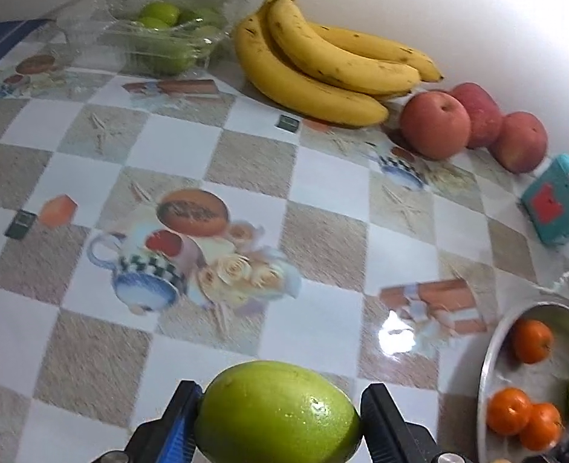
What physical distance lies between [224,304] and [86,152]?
17.3 cm

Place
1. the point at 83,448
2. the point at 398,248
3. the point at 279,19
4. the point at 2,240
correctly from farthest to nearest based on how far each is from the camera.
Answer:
the point at 279,19, the point at 398,248, the point at 2,240, the point at 83,448

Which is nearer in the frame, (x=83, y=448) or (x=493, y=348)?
(x=83, y=448)

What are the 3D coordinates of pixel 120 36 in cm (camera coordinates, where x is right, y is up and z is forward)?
(-15.9, 20.2, 31.0)

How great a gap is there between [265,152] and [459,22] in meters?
0.30

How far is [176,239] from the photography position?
9.80 inches

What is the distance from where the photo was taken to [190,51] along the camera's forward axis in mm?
325

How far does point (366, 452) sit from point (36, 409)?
0.678 ft

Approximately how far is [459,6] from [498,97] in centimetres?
13.8

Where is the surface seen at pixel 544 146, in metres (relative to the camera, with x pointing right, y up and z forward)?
(0.319, 0.120, 0.372)

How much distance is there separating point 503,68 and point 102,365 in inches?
20.94

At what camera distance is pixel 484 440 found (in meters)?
0.18

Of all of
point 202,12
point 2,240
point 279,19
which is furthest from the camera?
point 202,12

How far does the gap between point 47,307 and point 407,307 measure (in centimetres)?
25.3

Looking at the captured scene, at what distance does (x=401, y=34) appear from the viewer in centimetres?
39.0

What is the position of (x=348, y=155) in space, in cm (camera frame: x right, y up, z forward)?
(5.8, 7.0, 33.0)

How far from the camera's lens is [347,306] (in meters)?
0.25

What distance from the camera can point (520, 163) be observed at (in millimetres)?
387

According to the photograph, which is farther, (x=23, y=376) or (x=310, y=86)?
(x=310, y=86)

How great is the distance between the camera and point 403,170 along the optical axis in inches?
13.36

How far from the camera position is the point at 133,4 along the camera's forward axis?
1.216ft

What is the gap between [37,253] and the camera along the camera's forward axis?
21.9 cm
